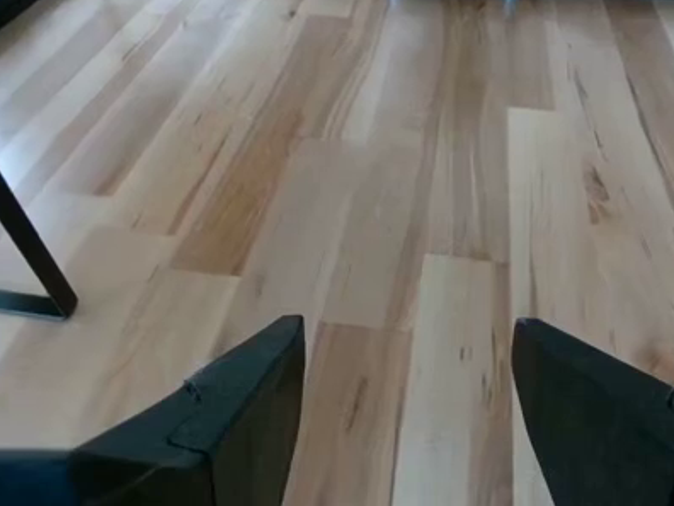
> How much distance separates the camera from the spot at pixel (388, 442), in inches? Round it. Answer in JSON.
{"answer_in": 9}
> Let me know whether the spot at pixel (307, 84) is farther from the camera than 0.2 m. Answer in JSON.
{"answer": true}
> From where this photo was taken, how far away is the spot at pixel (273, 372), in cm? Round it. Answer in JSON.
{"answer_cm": 8}
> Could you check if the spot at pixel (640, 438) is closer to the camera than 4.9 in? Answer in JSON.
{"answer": true}
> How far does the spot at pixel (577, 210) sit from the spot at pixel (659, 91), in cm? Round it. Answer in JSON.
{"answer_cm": 15}
